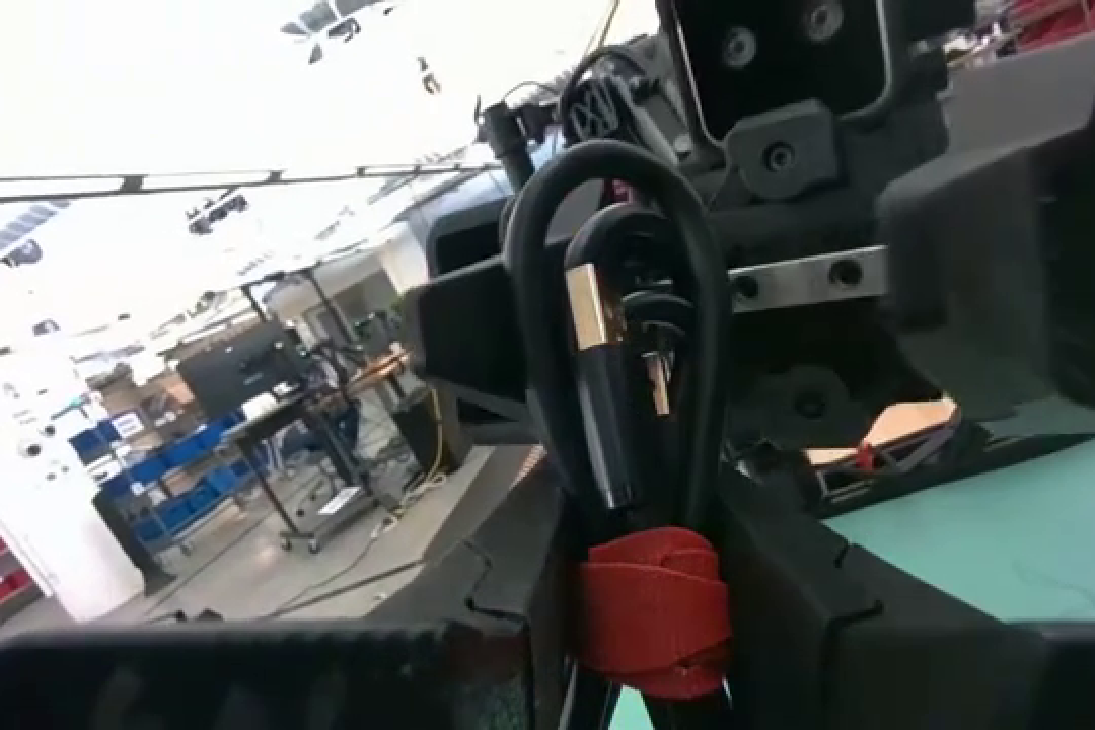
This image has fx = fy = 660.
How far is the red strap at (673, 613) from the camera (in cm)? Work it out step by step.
Actual size ≈ 1.9 cm
Edges: (580, 613), (726, 613)
Size in the image = 726 − 580 = 146 px
Depth = focal length × actual size ÷ size in the image = 660 × 1.9 ÷ 146 = 8.6 cm
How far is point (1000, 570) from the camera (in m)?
0.43
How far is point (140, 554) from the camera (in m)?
4.25
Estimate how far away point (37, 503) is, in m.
4.00
